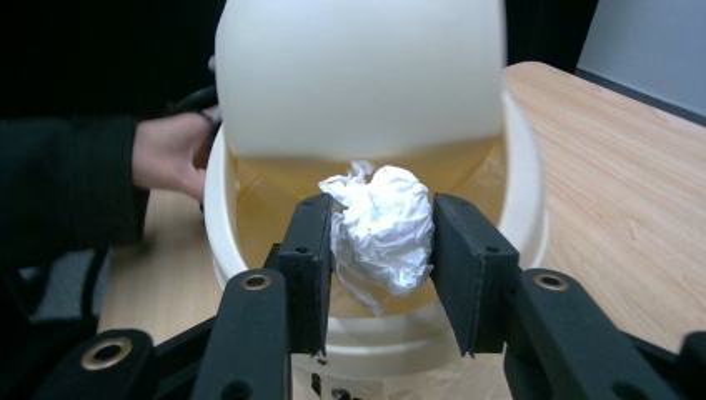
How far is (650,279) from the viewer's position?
253mm

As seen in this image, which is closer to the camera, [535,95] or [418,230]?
[418,230]

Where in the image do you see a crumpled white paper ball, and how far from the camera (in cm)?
[382,225], 8.8 cm

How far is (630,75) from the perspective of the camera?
1.374 m

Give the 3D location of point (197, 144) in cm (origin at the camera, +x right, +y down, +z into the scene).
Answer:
(-12.1, -4.3, 28.2)

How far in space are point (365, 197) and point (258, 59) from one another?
52 millimetres

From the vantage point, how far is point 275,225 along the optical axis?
17.0cm

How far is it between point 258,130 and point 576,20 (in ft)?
5.046

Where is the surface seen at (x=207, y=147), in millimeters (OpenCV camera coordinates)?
(-116, -42, 289)

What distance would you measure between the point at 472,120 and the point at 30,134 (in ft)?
0.928

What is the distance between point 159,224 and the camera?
372 mm

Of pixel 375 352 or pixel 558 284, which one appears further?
pixel 375 352

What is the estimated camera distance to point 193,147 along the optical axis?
28.0 centimetres

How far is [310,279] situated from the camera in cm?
7.2

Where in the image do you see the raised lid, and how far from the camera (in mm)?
(358, 75), 100 mm

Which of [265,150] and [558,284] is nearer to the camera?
[558,284]

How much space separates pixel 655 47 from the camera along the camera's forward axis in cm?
126.7

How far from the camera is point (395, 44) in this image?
0.097 m

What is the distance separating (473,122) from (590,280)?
22.1cm
